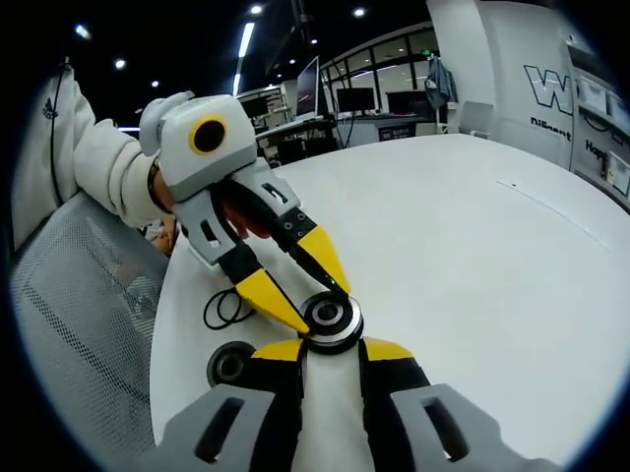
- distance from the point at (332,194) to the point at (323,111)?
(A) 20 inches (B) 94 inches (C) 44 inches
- (A)
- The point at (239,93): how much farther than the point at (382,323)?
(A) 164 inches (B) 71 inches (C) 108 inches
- (A)
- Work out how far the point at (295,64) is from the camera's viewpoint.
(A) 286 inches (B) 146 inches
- (B)
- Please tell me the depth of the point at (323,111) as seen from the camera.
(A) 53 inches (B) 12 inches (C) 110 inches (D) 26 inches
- (D)
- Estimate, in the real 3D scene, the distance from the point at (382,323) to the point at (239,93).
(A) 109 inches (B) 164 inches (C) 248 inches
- (C)
